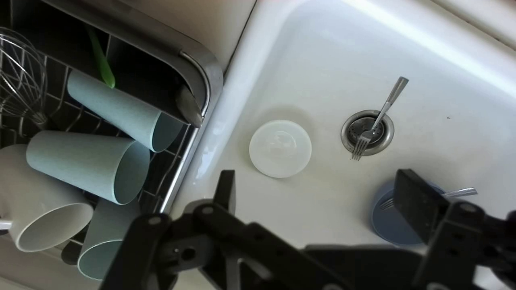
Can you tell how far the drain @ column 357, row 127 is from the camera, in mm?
658 millimeters
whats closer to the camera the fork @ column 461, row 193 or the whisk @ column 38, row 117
the whisk
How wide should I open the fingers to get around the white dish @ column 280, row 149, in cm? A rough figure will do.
14 centimeters
